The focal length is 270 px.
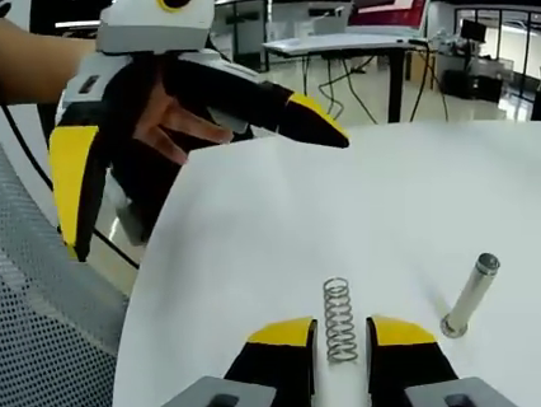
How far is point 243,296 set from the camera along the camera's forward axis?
168mm

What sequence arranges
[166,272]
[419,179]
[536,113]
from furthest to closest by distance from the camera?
[536,113], [419,179], [166,272]

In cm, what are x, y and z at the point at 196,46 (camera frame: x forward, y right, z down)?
(16.2, -5.8, -10.8)

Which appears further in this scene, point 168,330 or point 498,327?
point 168,330

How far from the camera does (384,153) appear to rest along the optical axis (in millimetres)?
318

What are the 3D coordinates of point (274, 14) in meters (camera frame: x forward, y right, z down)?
(4.466, -0.128, -3.752)

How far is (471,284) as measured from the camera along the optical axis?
9.3 centimetres

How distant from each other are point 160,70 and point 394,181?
0.782 feet

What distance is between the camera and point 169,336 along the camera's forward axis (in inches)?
5.82

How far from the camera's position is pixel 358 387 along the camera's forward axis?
104 millimetres

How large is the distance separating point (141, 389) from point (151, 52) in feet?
0.659

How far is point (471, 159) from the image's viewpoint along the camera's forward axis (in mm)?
275

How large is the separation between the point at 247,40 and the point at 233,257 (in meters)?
5.666

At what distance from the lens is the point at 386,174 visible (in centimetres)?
27.0

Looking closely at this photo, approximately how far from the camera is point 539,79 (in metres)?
2.523

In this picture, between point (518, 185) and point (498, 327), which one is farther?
point (518, 185)

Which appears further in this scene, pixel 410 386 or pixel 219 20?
pixel 219 20

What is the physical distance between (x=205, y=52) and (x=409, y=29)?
405mm

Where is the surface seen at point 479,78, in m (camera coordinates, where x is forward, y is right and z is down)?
(3.035, 3.248, -2.101)

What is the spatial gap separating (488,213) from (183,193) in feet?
1.048

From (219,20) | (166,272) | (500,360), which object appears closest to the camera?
(500,360)

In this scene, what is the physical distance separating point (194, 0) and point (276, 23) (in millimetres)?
5625

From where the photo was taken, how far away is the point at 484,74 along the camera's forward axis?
3.079 m
